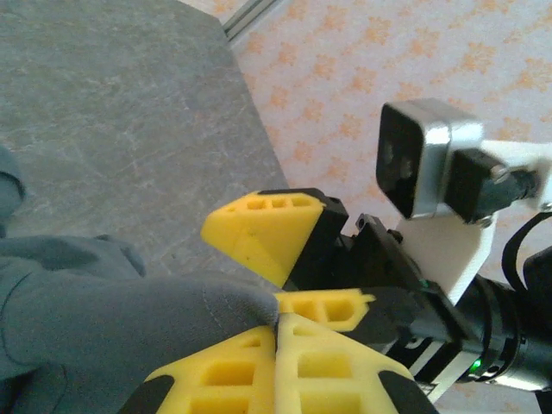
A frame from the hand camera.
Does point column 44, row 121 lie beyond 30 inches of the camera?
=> no
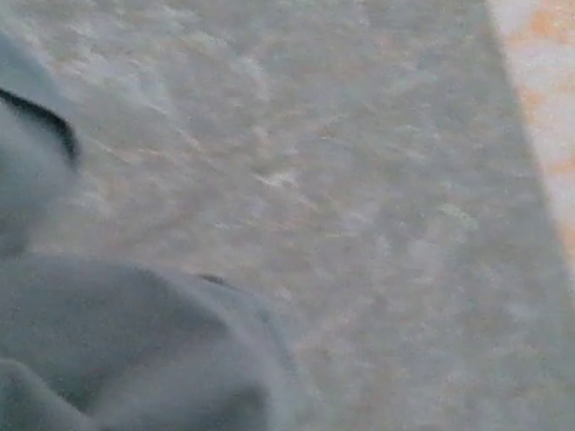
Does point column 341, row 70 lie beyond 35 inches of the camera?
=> no
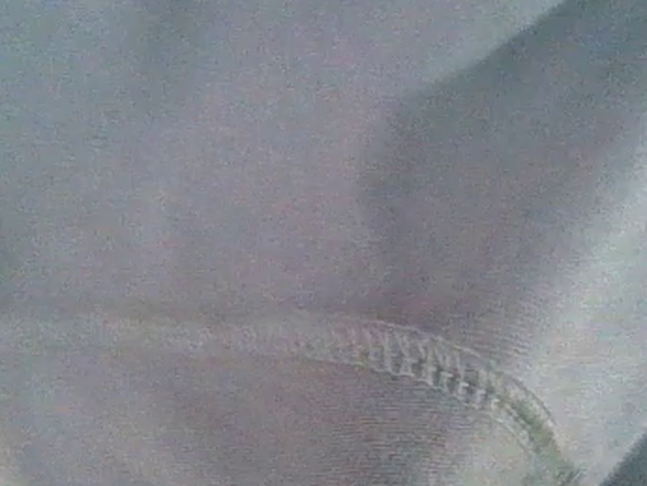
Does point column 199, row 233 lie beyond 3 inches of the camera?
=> yes
